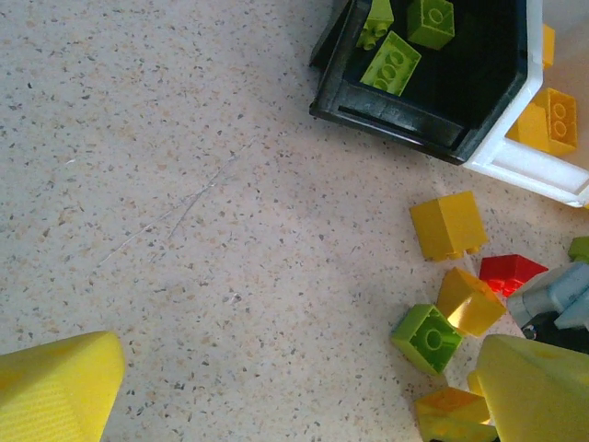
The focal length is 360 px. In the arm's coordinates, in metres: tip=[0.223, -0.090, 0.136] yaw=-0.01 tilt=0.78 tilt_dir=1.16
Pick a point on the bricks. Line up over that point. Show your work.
Bricks: at (448, 226)
Going straight down, the gripper lands at: (223, 324)
Offset right in the image ≈ 0.140 m
Offset up in the image ≈ 0.063 m
Image right, in the arm's axes = (cos(yaw), sin(yaw)) = (cos(-0.01), sin(-0.01)) = (1.000, -0.010)
Image up, in the arm's axes = (-sin(yaw), cos(yaw)) = (0.010, 1.000)
Move = offset right × image right + offset up × image up = 0.140 × (1.000, -0.010) + 0.063 × (0.010, 1.000) = (0.141, 0.062) m
New position = tip + move = (0.223, -0.090) + (0.141, 0.062) = (0.364, -0.028) m
Length of the move = √(0.141² + 0.062²) = 0.154 m
Lined up before moving (within 0.02 m)? 0.154 ≥ 0.02, so no
